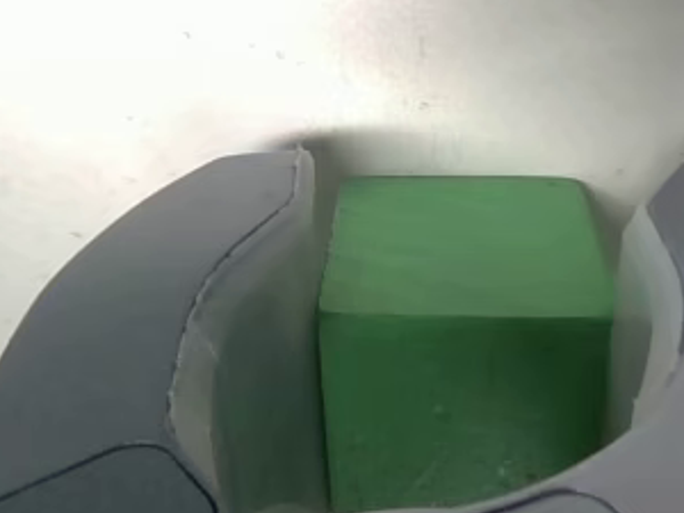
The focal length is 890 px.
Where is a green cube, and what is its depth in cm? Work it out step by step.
Position in the image: (466, 286)
Endpoints: (320, 345), (607, 345)
Size in the image = 607 - 320 = 287 px
Real size ≈ 3.7 cm
Distance from the camera = focal length · real size / size in the image = 890 · 3.7 / 287 = 11.5 cm
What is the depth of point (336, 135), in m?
0.151
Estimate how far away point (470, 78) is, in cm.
14.2
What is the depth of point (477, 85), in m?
0.142
